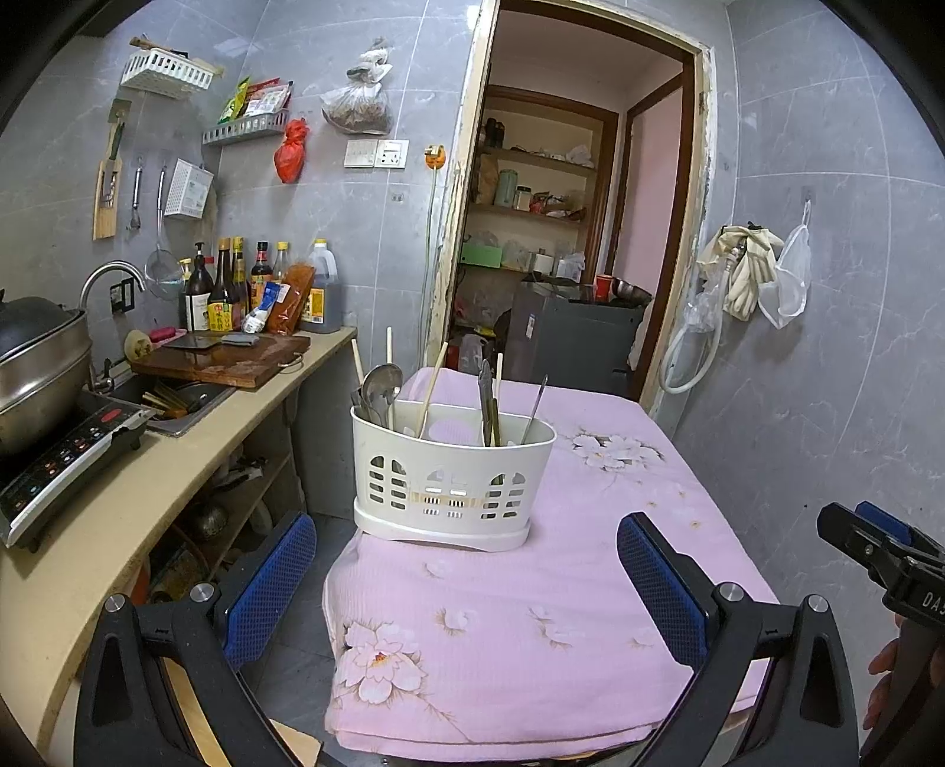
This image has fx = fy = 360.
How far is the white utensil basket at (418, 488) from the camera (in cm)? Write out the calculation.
Real size ≈ 17.3 cm
Edge pixels: (355, 465), (538, 486)
Size in pixels = √((538 - 355)² + (486 - 465)²) = 184 px
Distance = focal length · real size / size in pixels = 360 · 17.3 / 184 = 33.8 cm
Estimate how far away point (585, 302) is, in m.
1.33
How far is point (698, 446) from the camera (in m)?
0.96
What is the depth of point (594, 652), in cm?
23.5
